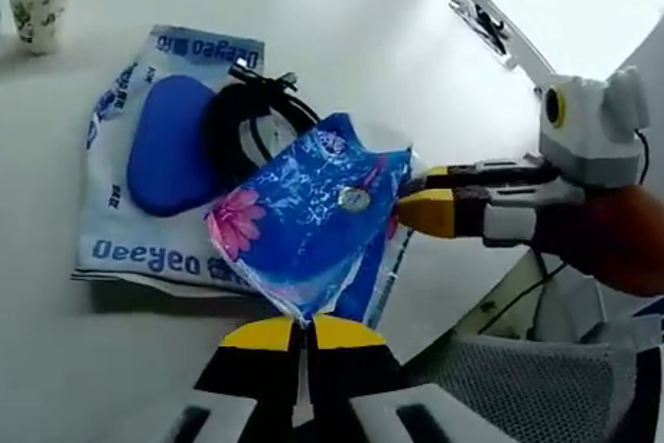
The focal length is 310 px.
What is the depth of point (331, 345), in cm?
8.6
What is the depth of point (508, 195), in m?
0.147
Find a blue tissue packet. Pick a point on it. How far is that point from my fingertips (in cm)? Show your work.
Where the fingertips would meet: pixel (297, 299), depth: about 12.4 cm
Blue tissue packet: pixel (302, 227), depth: about 14.2 cm
Ahead = object depth - fingertip depth = 14.2 - 12.4 = 1.8 cm
Right of the fingertips: about 0.2 cm
Down from the fingertips: about -2.9 cm
Total distance = sqrt(ahead^2 + right^2 + down^2) = sqrt(1.8^2 + 0.2^2 + (-2.9)^2) = 3.4 cm
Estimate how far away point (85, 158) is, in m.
0.158
